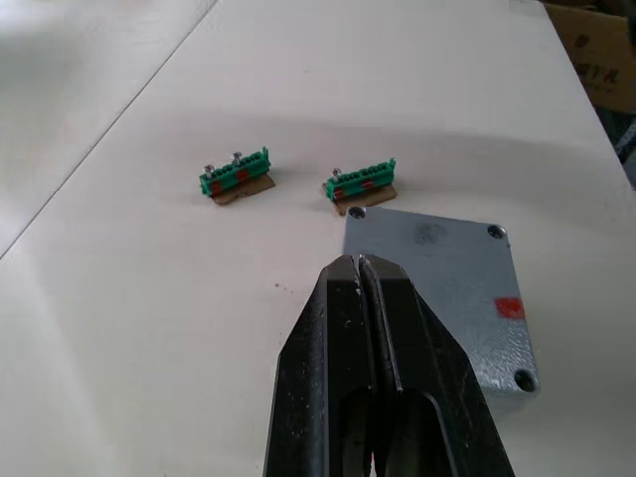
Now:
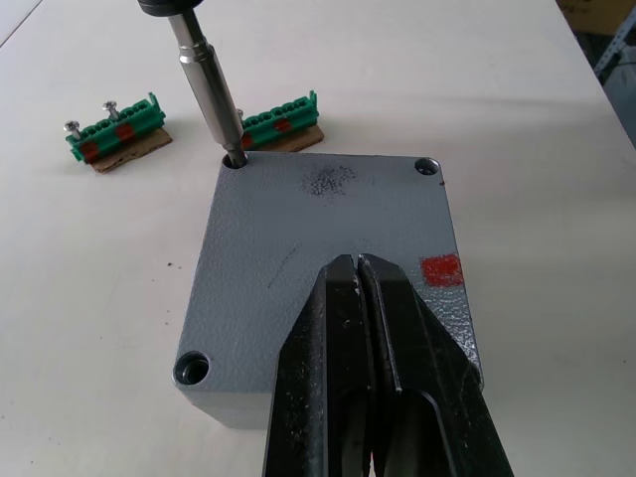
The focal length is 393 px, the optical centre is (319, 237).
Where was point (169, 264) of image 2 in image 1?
[276, 285]
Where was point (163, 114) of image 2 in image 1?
[269, 164]
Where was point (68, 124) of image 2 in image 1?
[206, 167]
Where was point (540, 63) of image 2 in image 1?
[573, 150]
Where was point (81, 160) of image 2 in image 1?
[206, 194]
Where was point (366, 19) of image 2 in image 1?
[429, 99]
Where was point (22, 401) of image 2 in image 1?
[170, 376]
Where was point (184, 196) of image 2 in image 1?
[286, 231]
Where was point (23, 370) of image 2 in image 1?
[169, 352]
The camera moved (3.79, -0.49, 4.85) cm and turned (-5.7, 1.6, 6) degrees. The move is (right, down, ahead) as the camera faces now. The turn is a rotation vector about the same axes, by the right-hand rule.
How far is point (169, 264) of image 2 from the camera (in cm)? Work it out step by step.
In image 1: (276, 285)
Lens distortion: small
With the camera's turn undone = (276, 285) rotated by (5.7, -1.6, -6) degrees = (268, 251)
Parallax in x = 268 − 169 = 99 px
Pixels from centre = 268 − 319 = -51 px
Depth = (focal length × move right − pixels from centre × move ahead) / parallax = (393 × 3.79 − (-51) × 4.85) / 99 = (1489.47 − (-247.35)) / 99 = 1736.82 / 99 = 17.5 cm
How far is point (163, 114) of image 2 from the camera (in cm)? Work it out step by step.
In image 1: (269, 164)
Lens distortion: small
With the camera's turn undone = (269, 164) rotated by (5.7, -1.6, -6) degrees = (247, 129)
Parallax in x = 247 − 163 = 84 px
Pixels from centre = 247 − 319 = -72 px
Depth = (focal length × move right − pixels from centre × move ahead) / parallax = (393 × 3.79 − (-72) × 4.85) / 84 = (1489.47 − (-349.2)) / 84 = 1838.67 / 84 = 21.9 cm
